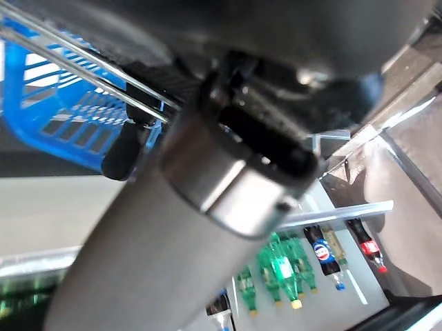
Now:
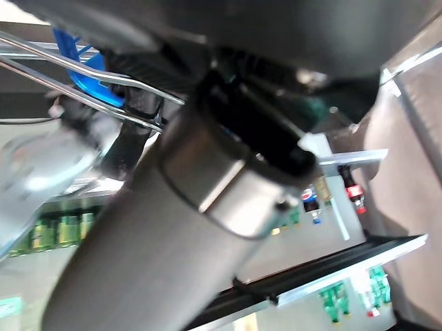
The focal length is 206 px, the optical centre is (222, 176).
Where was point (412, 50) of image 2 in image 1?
[396, 109]
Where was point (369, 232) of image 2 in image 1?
[391, 293]
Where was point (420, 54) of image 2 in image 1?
[403, 111]
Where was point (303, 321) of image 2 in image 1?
out of view
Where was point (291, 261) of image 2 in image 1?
out of view
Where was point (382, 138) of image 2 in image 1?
[383, 190]
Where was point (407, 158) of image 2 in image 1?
[411, 209]
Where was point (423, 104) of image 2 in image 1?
[416, 155]
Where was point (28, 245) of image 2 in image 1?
out of view
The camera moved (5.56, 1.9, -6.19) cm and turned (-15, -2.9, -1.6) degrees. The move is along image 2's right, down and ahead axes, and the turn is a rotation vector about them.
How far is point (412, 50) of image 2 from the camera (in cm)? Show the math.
Match in image 1: (396, 109)
Lens distortion: too large to triangulate
Depth by eye ~ 88.3 cm
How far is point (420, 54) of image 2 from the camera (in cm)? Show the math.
Match in image 1: (403, 111)
Lens distortion: too large to triangulate
Depth by eye ~ 91.1 cm
